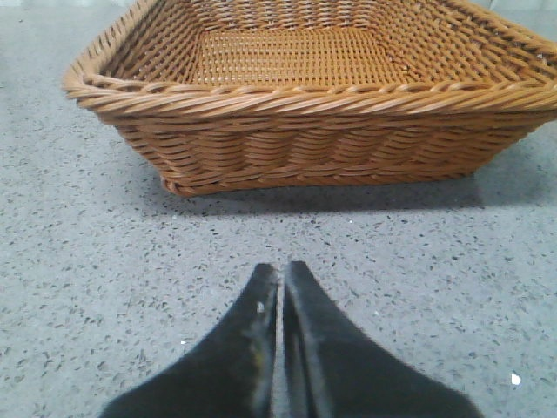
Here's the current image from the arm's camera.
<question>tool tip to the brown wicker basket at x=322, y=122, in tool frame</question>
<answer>2.0 centimetres right / 3.5 centimetres up / 8.3 centimetres forward</answer>
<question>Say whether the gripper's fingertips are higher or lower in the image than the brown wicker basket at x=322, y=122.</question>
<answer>lower</answer>
